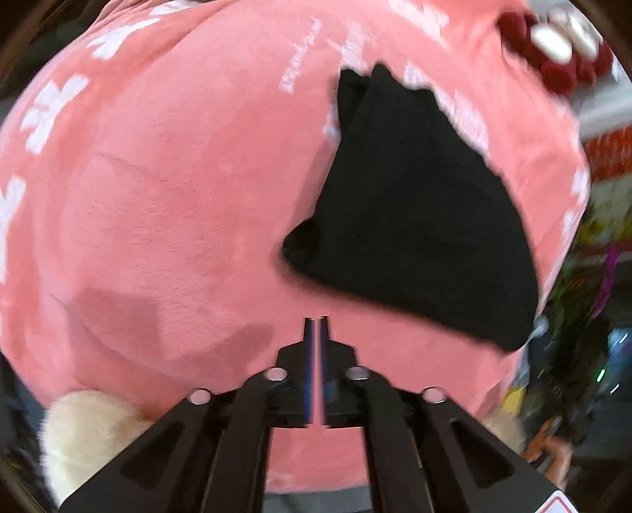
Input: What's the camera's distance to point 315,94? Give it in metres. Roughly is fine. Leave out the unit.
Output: 0.19
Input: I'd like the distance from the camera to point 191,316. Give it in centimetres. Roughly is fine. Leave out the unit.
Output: 14
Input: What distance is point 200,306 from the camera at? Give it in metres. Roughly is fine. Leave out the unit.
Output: 0.15
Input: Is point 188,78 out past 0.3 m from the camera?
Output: no
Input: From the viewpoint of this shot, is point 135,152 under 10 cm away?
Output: no
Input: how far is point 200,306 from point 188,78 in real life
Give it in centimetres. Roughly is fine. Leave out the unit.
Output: 21
